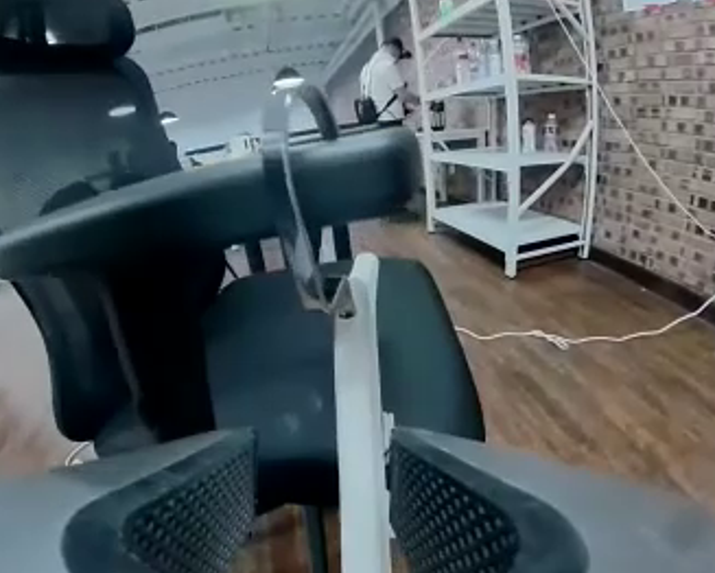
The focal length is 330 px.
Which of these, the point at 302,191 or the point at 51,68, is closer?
the point at 302,191

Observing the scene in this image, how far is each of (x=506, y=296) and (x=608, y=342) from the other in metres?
0.523

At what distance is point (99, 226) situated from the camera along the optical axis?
96 mm

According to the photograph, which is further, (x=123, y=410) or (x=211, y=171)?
(x=123, y=410)

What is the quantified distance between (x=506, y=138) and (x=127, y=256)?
2723 mm

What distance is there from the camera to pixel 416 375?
14.87 inches

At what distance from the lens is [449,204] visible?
126.23 inches

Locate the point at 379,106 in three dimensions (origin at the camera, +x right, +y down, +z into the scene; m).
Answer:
(0.202, -1.502, 2.552)

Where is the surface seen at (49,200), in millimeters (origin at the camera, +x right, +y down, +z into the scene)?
(-387, -106, 309)

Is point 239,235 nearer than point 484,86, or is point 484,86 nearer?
point 239,235

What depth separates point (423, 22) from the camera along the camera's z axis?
9.110 feet

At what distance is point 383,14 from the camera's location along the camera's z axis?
11.417 ft

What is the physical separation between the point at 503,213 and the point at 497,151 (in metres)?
0.428

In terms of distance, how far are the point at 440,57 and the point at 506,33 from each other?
69.51 inches

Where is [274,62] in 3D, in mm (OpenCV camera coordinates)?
(-1168, -3283, 4158)

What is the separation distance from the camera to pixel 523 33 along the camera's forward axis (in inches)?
68.38

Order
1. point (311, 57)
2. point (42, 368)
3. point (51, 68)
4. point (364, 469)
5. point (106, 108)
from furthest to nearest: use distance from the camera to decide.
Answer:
point (311, 57), point (42, 368), point (106, 108), point (51, 68), point (364, 469)

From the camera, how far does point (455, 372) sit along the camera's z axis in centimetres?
37.7

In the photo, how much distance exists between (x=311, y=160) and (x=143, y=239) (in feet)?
0.207

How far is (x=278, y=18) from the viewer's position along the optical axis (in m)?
3.647

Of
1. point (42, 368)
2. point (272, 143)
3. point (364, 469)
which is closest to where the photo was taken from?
point (272, 143)

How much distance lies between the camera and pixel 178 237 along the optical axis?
0.097m

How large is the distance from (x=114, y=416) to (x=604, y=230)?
2221 mm
